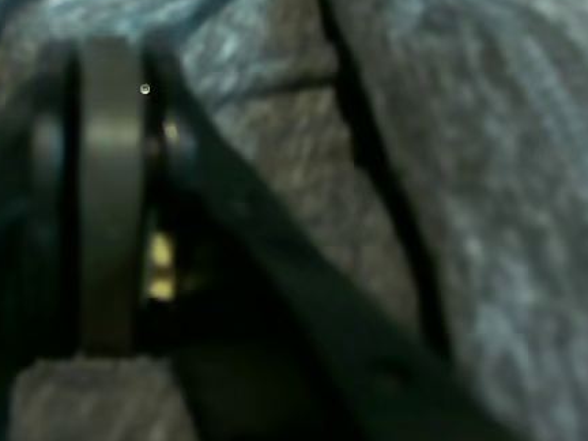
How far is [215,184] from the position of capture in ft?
0.290

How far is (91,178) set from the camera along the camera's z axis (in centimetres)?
9.4

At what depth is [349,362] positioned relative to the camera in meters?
0.068

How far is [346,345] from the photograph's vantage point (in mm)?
70

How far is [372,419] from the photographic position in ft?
0.207
